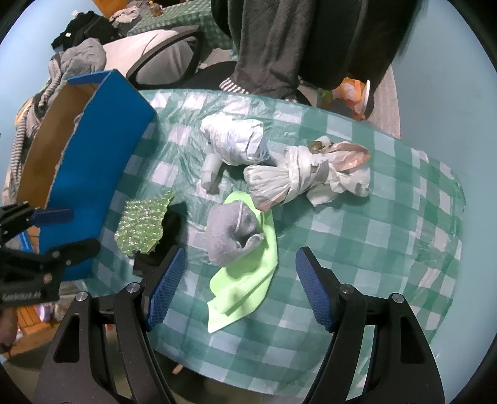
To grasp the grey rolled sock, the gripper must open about 2.0 in.
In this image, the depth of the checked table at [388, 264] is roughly 6.7 in.
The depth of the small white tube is 8.2 in.
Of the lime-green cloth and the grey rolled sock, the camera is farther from the lime-green cloth.
